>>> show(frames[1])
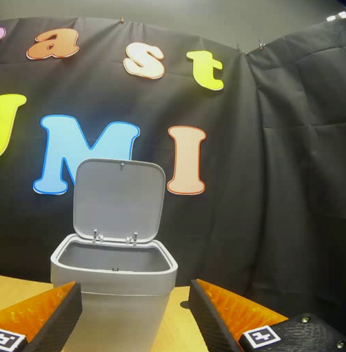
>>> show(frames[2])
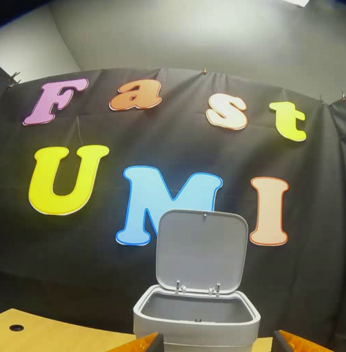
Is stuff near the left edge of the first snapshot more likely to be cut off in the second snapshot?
No
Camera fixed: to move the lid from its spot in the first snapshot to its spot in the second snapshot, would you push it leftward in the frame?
No
